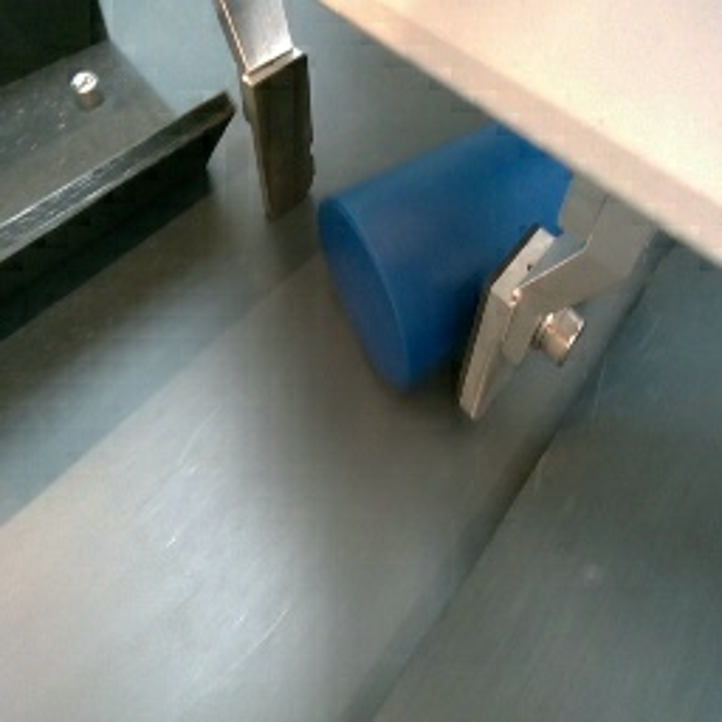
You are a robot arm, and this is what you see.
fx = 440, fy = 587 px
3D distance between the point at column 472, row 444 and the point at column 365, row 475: 3.5 centimeters
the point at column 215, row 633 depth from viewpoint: 11.1 centimeters
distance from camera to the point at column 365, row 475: 13.0 centimeters
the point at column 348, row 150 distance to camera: 18.7 centimeters
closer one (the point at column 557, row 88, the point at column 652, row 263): the point at column 557, row 88
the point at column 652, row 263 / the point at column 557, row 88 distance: 14.1 centimeters
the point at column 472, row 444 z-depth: 13.7 centimeters
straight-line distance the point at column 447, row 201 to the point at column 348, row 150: 7.4 centimeters
